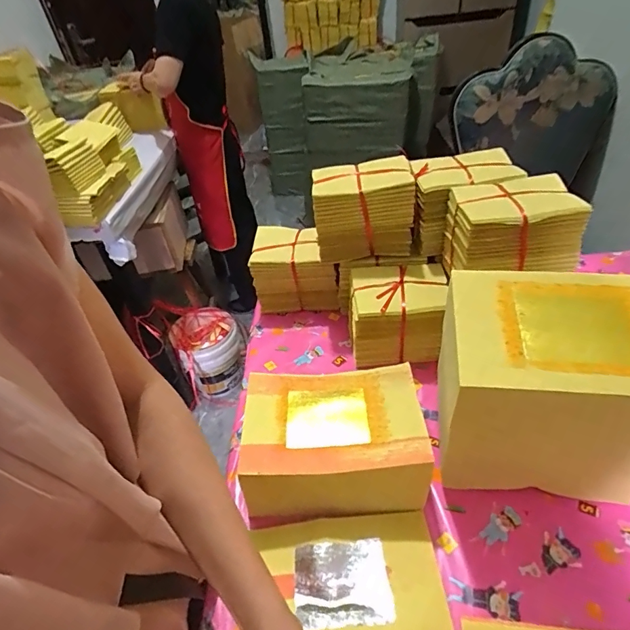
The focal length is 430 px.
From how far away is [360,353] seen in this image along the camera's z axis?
0.732m

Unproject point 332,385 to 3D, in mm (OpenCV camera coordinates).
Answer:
(25, 99, 604)

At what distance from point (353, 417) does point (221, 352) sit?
1161 millimetres

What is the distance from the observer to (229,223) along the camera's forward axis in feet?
5.693

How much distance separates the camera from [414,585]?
49.3 cm

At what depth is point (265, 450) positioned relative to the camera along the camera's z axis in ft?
1.708

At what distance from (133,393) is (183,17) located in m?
1.596

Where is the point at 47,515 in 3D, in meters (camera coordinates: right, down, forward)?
(-0.138, 0.103, 0.219)

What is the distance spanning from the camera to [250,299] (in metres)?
1.890

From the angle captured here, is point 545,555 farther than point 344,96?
No

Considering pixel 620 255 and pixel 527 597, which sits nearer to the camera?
pixel 527 597

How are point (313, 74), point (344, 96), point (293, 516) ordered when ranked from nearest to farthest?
point (293, 516)
point (344, 96)
point (313, 74)

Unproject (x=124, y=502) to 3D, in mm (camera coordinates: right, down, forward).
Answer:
(-116, 115, 261)

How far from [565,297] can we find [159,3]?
162.7 cm

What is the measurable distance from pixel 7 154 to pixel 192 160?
5.125ft

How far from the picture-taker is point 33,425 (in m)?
0.205

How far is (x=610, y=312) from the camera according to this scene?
0.425m

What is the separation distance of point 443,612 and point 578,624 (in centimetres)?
14.0

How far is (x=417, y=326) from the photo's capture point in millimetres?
727

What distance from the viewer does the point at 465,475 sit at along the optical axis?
0.639 m

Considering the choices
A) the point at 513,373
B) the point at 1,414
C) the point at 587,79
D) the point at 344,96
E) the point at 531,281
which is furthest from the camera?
the point at 344,96

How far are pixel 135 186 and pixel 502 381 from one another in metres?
1.379

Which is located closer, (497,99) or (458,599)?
(458,599)
